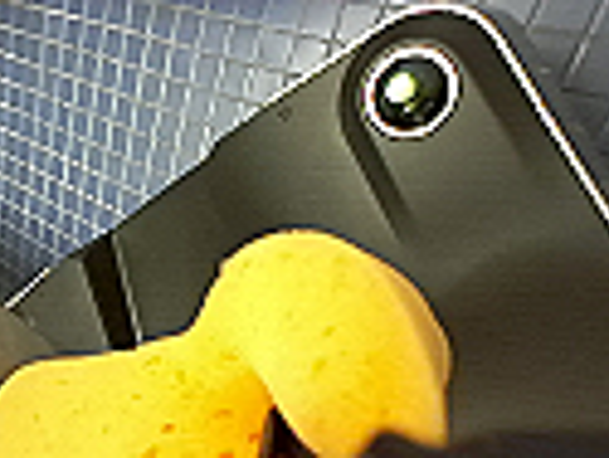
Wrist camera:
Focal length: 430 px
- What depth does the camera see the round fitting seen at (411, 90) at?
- 10.1 in
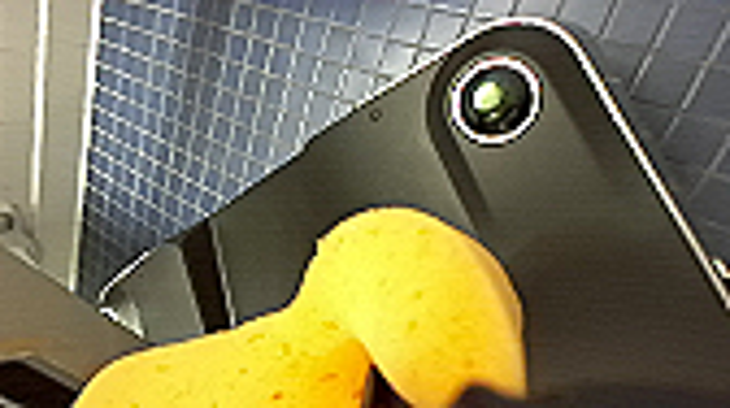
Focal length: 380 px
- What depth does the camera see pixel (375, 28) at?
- 22.4 in
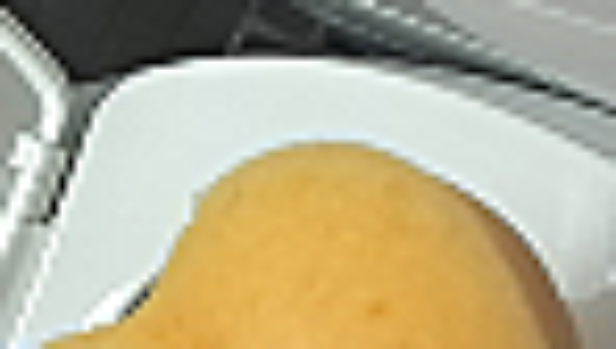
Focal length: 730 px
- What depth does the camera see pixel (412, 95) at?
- 10.2 in
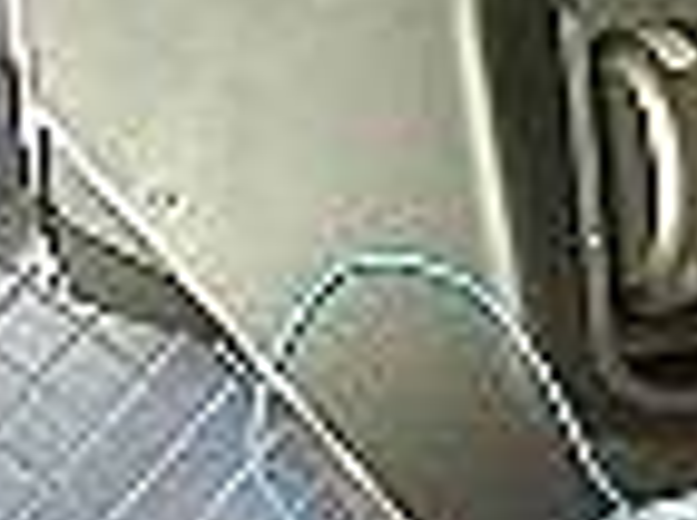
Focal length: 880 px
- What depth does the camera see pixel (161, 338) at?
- 27.4 in
